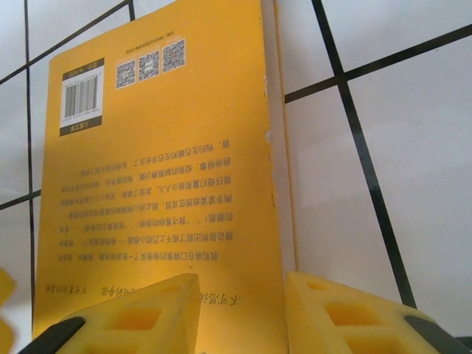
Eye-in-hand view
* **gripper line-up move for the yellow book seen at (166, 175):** Left: 3 centimetres / up: 1 centimetre
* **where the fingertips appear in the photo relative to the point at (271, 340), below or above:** Above
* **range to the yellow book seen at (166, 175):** 13 centimetres
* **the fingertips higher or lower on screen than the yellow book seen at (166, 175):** Lower
